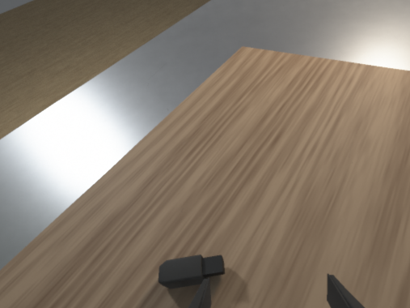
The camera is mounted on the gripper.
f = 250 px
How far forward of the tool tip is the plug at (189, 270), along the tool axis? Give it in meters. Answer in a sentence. The fingertips would come level with the plug at (189, 270) after a forward move of 0.037 m.
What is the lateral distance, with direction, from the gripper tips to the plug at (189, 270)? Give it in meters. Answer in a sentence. Centering the tool tip on the plug at (189, 270) calls for a sideways translation of 0.057 m to the left.
